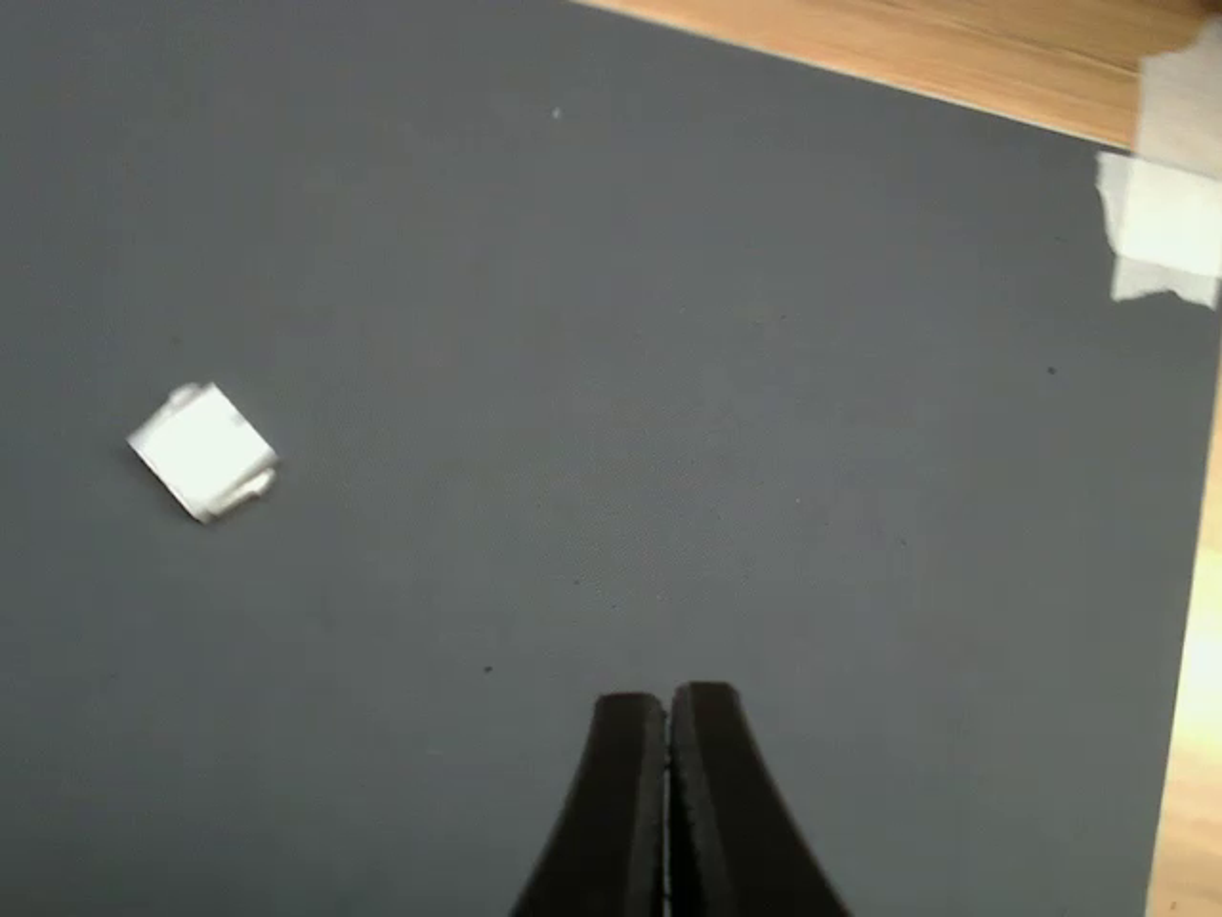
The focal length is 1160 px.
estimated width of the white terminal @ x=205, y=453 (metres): 0.031
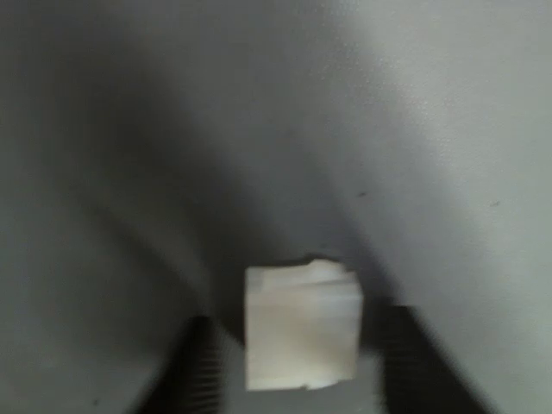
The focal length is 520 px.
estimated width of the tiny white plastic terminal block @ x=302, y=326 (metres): 0.025
